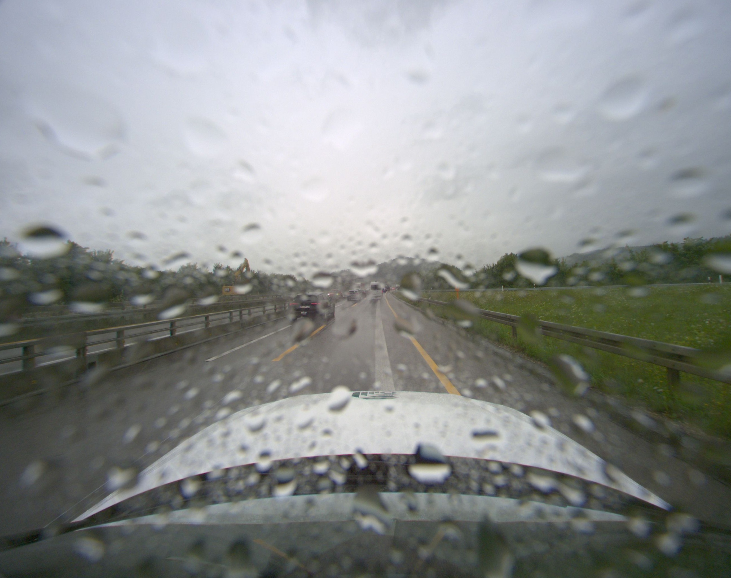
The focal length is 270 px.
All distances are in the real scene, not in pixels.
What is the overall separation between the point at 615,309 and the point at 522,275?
136 feet

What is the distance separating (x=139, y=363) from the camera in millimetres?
6039

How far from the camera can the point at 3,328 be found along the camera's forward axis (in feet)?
22.7

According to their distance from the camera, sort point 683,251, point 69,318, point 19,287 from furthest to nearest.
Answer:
point 683,251, point 19,287, point 69,318

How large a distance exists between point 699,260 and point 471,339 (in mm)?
38087

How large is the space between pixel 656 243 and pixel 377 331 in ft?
141

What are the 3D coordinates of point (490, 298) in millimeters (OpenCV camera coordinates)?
(10313, 922, 23450)

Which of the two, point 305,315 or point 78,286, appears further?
point 78,286

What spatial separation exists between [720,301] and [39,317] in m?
27.1

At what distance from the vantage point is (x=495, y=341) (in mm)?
7915

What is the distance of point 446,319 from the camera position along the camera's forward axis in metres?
13.3

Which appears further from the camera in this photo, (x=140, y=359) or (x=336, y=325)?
(x=336, y=325)

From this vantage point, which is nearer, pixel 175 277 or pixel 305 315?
pixel 305 315

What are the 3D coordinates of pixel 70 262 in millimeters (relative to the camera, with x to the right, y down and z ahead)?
(-35875, -2965, 32650)

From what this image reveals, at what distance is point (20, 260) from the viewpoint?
2911 centimetres

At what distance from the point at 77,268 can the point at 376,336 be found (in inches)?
1723

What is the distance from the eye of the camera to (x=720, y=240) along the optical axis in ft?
95.3

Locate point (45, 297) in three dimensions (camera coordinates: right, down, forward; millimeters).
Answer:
(-35657, 1148, 29991)

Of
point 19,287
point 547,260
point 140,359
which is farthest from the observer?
point 547,260

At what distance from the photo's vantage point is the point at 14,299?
2759 cm

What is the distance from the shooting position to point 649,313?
34.6ft

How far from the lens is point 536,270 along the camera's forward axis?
149 feet

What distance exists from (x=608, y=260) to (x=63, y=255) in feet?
222
